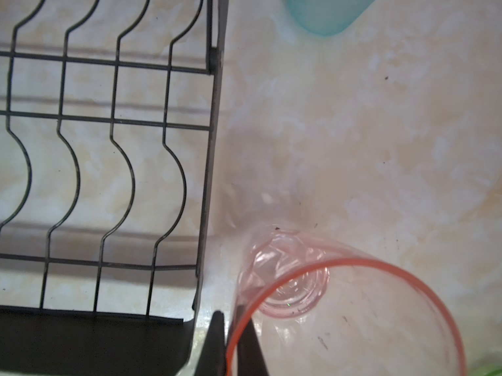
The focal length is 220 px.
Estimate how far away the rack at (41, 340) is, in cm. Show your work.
True size ≈ 21.0 cm
Edge pixels: (71, 25), (71, 375)
Apparent size = 375 − 25 = 350 px
Distance = focal length × true size / apparent size = 220 × 21.0 / 350 = 13.2 cm
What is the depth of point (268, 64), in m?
0.173
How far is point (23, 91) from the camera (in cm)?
16.1
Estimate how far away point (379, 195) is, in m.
0.175
